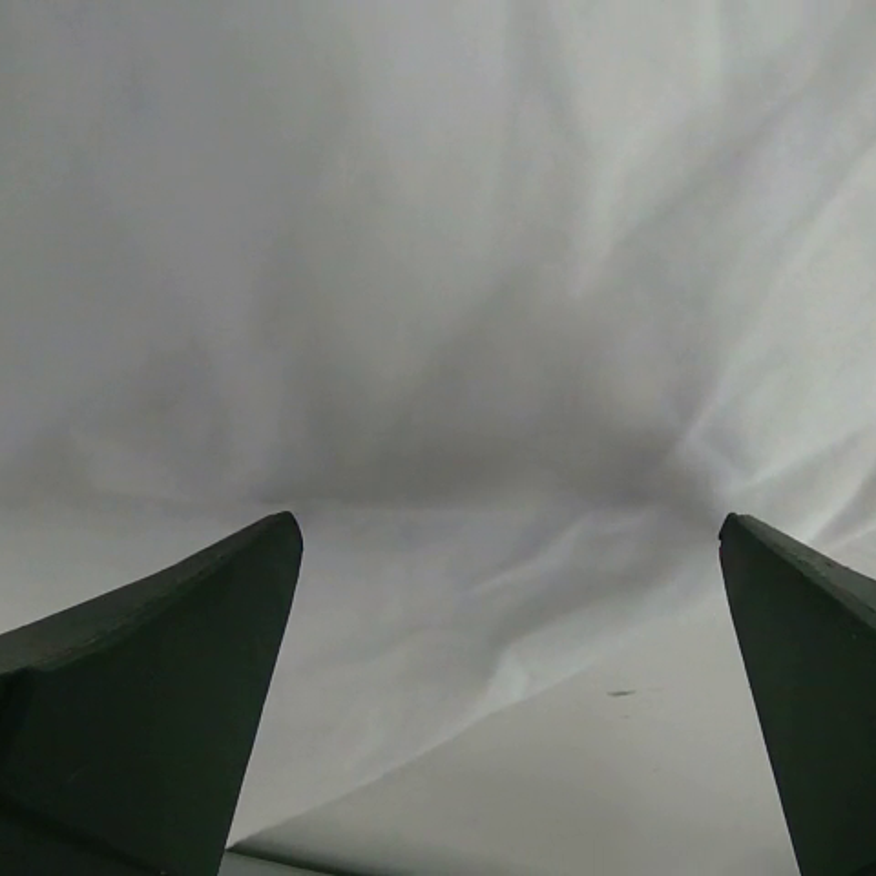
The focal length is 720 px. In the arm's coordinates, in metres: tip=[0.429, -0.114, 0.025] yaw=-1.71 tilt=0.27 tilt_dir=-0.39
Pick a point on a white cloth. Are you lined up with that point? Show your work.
White cloth: pixel (508, 291)
Spot straight below the gripper: (504, 500)
Gap right in the image ≈ 0.001 m
Gap up in the image ≈ 0.050 m
Image right, in the arm's axes = (cos(yaw), sin(yaw)) = (cos(-1.71), sin(-1.71)) = (-0.139, -0.990)
Image up, in the arm's axes = (-sin(yaw), cos(yaw)) = (0.990, -0.139)
Move = gap right * image right + gap up * image up = 0.001 * (-0.139, -0.990) + 0.050 * (0.990, -0.139) = (0.049, -0.008) m
Target = tip + move = (0.429, -0.114) + (0.049, -0.008) = (0.478, -0.122) m
Length of the move = sqrt(0.049^2 + (-0.008)^2) = 0.050 m
Lined up (within 0.02 m)? 0.050 >= 0.02, so no
